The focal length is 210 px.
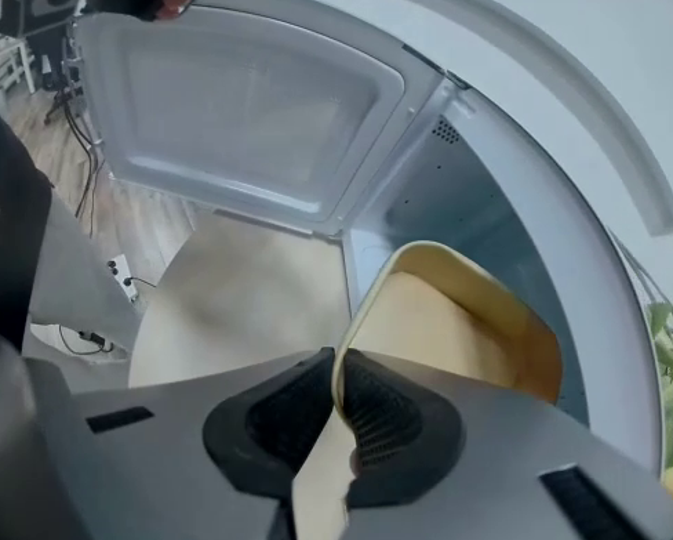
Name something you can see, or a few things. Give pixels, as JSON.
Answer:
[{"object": "container", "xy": [462, 333]}]

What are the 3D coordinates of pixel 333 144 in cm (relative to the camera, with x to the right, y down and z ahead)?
(-0.3, -12.1, 17.9)

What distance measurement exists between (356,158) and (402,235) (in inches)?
6.46

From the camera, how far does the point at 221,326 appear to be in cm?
21.4

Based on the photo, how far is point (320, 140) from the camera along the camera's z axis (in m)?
0.18

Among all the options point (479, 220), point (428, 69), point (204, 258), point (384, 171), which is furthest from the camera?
point (479, 220)

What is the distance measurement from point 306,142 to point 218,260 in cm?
17.2

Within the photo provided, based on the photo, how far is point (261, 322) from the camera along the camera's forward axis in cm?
23.5

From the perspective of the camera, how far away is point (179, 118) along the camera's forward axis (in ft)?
0.48

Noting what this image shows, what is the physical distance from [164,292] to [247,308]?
0.321ft

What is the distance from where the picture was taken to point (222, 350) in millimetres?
206

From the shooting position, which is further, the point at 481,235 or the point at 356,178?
the point at 481,235

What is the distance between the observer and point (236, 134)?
0.17 meters

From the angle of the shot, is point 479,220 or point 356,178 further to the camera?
point 479,220

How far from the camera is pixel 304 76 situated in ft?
0.40

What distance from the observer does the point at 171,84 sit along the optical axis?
11.7 centimetres

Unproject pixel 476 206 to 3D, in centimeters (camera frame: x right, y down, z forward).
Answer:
(22.5, -9.7, 28.6)

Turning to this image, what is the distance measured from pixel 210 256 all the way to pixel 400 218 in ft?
0.87
